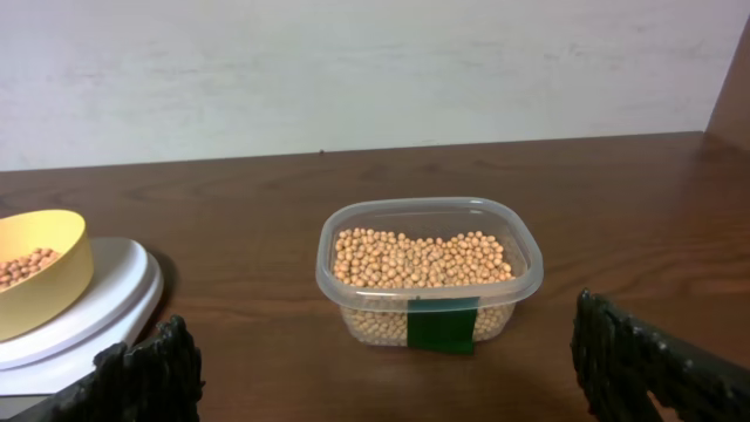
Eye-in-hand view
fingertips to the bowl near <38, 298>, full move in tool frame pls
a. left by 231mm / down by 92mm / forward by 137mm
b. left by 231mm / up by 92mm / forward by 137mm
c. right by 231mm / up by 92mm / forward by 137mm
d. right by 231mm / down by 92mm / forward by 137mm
a
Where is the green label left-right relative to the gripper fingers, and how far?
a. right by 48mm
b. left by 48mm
a
